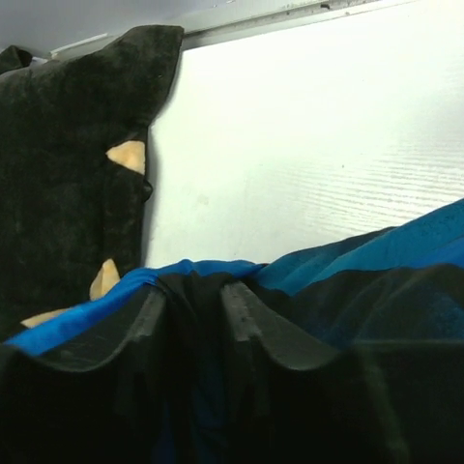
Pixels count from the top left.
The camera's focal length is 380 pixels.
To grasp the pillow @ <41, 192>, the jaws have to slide left.
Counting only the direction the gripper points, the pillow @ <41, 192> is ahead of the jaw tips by 9 inches.
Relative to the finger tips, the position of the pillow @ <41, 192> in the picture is higher.
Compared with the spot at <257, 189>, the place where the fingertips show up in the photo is lower.
